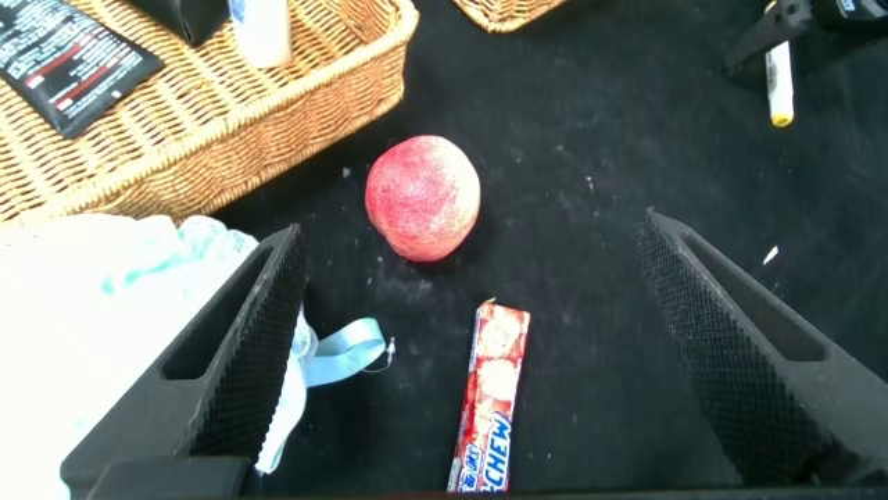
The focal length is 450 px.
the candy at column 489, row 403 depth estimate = 24.3 cm
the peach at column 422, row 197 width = 6.4 cm
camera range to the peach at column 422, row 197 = 23.3 cm
